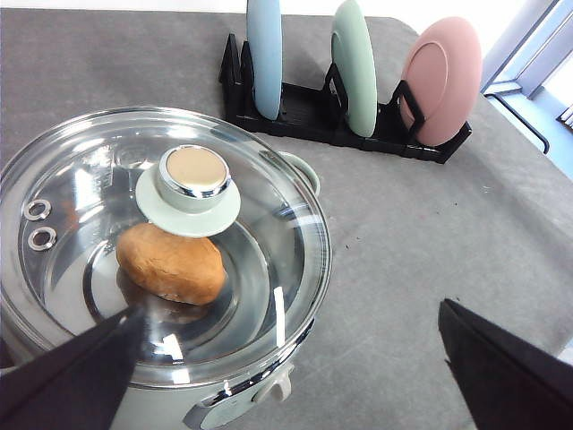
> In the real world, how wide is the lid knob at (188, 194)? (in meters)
0.060
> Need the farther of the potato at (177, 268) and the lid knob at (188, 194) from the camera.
potato
